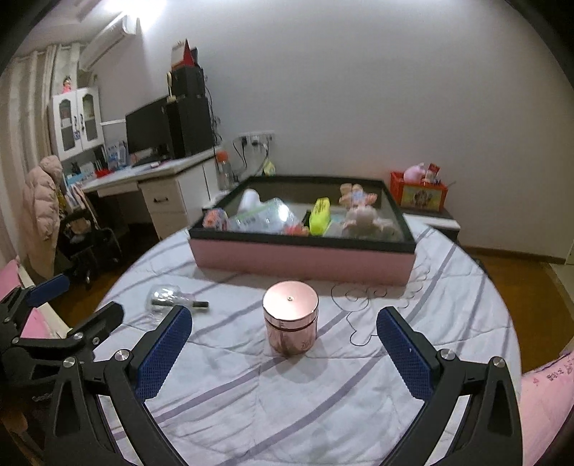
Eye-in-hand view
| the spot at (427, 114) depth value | 939 mm |
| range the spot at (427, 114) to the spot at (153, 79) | 1987 mm |
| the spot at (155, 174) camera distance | 980 mm |
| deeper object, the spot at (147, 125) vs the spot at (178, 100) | The spot at (147, 125) |
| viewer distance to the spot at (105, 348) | 169 mm |
